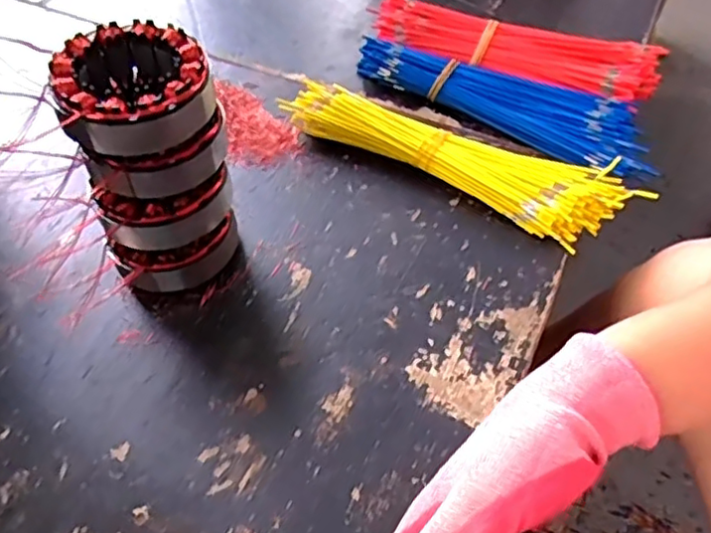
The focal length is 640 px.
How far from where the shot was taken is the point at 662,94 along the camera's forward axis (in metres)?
1.380

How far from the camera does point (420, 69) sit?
22.05 inches

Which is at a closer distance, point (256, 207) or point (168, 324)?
point (168, 324)

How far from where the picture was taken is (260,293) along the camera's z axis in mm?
444

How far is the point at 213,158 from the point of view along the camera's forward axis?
1.285 ft

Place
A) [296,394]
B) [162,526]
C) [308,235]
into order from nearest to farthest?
1. [162,526]
2. [296,394]
3. [308,235]

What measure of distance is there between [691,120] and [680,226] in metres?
0.284

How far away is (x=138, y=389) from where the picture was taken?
0.401 metres

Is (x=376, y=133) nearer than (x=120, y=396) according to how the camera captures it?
No

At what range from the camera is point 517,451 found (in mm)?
244

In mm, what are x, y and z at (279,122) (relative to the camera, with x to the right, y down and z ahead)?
(-65, -123, 551)

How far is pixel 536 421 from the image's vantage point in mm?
254

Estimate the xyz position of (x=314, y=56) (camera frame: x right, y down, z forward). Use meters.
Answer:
(-0.040, -0.202, 0.618)

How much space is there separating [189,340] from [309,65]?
1.030 feet

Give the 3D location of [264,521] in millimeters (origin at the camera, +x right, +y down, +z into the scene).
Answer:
(-49, 137, 345)

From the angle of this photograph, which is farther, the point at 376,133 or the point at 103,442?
the point at 376,133

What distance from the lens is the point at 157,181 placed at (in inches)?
14.96

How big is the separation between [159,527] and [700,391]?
0.276 meters

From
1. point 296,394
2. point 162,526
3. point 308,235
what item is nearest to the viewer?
point 162,526

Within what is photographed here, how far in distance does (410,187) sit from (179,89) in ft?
0.689

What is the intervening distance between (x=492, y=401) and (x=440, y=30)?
36.2cm

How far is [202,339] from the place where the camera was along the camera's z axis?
16.59 inches
